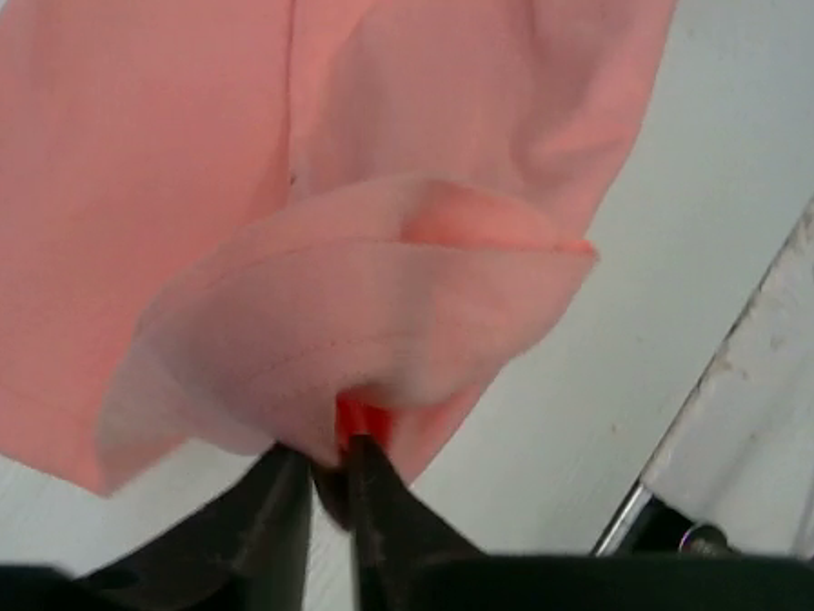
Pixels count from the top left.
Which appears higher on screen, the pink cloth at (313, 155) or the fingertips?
the pink cloth at (313, 155)
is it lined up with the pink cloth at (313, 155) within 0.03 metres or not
no
